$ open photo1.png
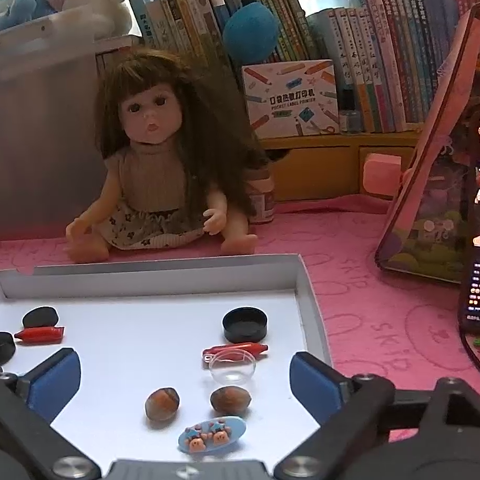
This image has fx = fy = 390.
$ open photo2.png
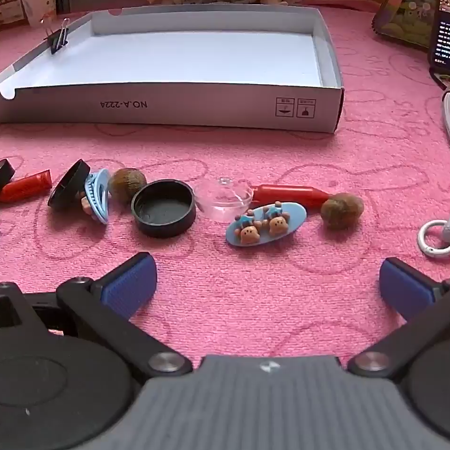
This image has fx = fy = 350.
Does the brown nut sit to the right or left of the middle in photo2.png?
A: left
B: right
B

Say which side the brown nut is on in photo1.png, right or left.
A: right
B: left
B

